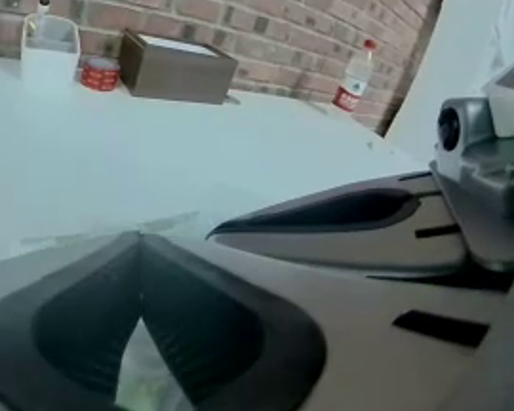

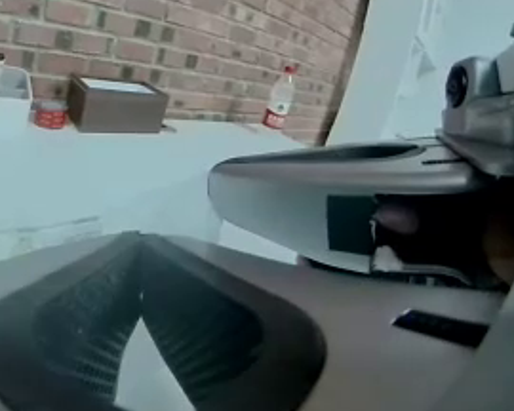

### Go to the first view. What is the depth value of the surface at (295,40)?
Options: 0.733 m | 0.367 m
0.733 m

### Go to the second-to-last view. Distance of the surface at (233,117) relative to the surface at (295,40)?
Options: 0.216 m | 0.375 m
0.375 m

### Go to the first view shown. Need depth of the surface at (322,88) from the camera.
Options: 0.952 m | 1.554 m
0.952 m

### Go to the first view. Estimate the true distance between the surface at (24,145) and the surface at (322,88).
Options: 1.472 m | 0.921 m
0.921 m

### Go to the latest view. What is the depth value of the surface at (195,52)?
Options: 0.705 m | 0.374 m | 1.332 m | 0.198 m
0.705 m

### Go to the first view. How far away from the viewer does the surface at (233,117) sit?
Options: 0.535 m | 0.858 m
0.535 m

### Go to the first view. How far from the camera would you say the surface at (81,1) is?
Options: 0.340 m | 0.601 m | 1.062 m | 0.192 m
0.340 m

